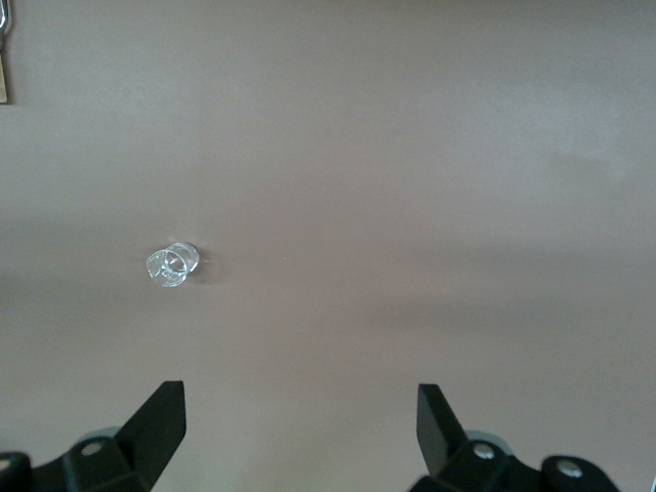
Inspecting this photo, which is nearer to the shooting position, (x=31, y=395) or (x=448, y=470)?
(x=448, y=470)

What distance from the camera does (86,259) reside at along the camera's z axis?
546 millimetres

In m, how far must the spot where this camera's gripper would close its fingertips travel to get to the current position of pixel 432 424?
0.06

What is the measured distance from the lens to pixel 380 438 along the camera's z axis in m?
0.62

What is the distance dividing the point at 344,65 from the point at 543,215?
339 millimetres

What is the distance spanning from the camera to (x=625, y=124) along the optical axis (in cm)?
52.5

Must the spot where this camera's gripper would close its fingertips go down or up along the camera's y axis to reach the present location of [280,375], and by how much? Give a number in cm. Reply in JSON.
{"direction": "down", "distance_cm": 13.3}

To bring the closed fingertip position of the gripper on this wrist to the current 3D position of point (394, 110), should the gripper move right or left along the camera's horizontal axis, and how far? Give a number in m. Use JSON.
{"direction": "right", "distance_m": 0.093}

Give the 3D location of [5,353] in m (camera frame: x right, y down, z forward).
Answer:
(-0.475, 0.154, 0.574)

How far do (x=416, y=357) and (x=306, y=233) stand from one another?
250mm

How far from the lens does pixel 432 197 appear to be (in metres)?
0.54

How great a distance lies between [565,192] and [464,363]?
0.935ft

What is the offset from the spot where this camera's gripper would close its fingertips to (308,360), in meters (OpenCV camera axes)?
(-0.023, 0.108, 0.427)

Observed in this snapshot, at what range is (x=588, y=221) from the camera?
554 millimetres

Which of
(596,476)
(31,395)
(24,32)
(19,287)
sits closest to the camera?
(596,476)

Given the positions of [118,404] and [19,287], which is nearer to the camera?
[19,287]

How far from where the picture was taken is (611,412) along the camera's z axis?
0.63 meters

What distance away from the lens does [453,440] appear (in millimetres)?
115

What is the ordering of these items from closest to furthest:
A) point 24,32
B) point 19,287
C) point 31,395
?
point 24,32, point 19,287, point 31,395

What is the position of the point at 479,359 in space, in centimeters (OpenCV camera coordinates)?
(22.5, 16.9, 59.9)

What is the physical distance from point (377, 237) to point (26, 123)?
0.48 metres

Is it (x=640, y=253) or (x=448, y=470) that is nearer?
(x=448, y=470)

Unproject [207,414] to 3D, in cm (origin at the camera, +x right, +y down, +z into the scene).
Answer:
(-19.0, 25.7, 60.7)

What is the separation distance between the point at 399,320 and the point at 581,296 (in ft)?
0.89

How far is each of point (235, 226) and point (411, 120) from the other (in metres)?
0.27

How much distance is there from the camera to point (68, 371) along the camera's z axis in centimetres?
58.3

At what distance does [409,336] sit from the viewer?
0.59 m
